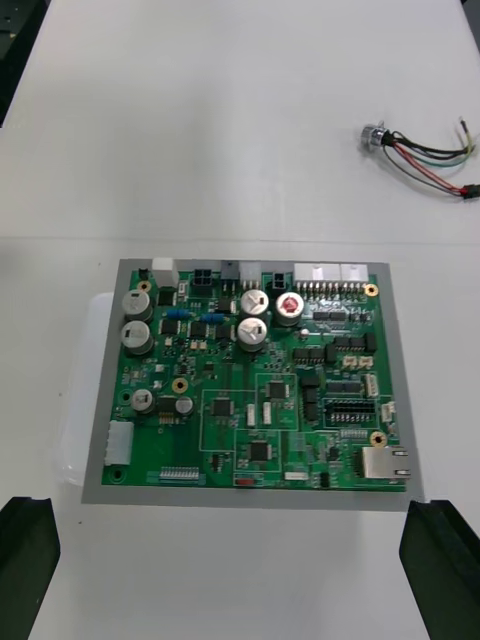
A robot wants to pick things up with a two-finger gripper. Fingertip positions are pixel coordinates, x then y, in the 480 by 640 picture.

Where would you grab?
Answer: [[244, 374], [256, 277]]

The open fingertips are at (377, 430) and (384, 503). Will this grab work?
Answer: Yes

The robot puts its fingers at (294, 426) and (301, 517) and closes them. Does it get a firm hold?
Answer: No

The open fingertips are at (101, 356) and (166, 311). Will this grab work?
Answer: No

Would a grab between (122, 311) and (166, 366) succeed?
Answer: No

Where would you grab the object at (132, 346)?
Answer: [[112, 353], [167, 328]]

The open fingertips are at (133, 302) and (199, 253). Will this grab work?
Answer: Yes

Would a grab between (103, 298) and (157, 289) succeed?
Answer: No

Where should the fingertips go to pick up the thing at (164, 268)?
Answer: [[150, 273], [185, 281]]

